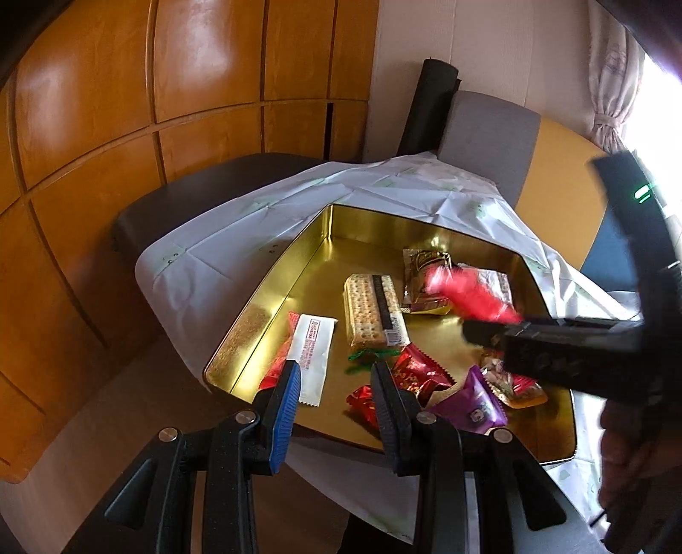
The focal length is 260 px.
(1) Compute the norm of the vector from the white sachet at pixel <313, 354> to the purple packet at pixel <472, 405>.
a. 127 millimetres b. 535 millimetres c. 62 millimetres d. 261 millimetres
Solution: a
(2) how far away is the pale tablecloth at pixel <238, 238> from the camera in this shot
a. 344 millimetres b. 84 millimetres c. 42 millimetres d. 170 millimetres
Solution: a
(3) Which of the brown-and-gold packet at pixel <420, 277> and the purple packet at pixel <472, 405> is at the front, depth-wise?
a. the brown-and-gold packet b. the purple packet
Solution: b
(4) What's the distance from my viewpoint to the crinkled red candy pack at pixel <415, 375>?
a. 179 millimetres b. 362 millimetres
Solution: a
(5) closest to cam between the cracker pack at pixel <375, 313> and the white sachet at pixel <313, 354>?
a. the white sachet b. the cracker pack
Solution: a
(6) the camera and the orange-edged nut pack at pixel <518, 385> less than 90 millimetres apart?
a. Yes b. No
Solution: b
